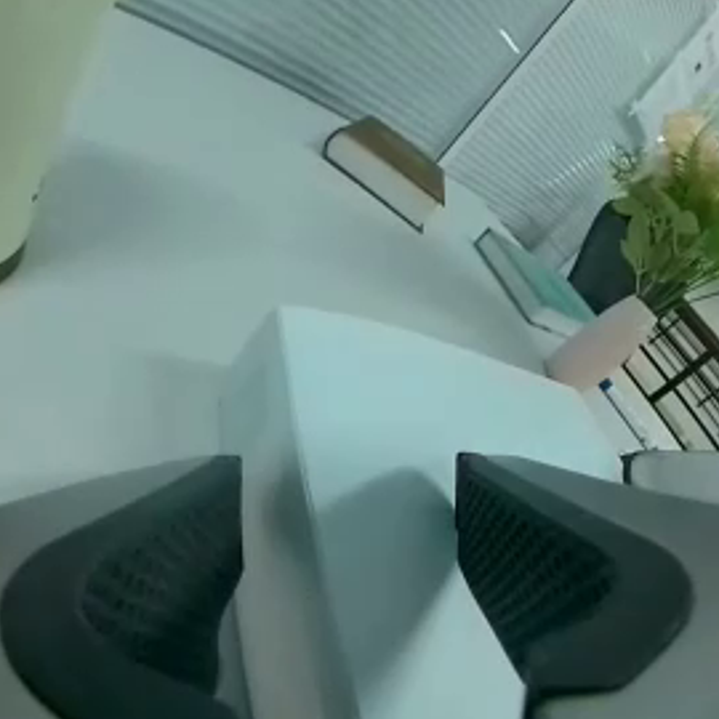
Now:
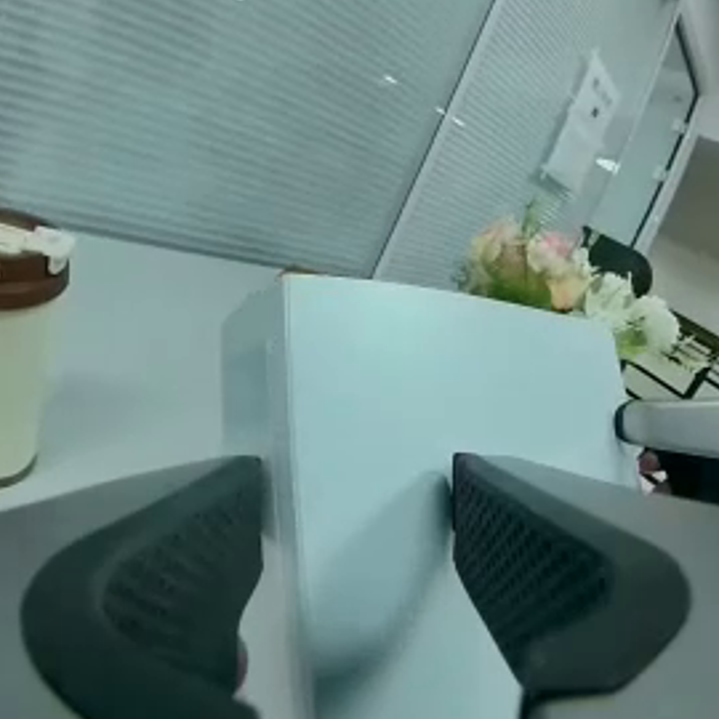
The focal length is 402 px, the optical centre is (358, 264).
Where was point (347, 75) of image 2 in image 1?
out of view
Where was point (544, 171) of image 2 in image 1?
[633, 109]
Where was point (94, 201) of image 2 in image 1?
out of view
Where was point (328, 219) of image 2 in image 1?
[410, 81]
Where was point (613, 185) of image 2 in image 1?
hidden
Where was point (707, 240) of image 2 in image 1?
out of view
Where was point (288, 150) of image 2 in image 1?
out of view
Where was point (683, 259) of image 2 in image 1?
hidden
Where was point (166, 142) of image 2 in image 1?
out of view
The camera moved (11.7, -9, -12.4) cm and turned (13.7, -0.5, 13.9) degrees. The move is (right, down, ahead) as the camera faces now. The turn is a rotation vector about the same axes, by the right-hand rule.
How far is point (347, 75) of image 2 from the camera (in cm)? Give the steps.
In image 1: out of view, so can't triangulate
Depth: about 84.6 cm
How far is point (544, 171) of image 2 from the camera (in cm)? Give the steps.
In image 1: (633, 109)
Lens distortion: too large to triangulate
Depth: about 139.6 cm
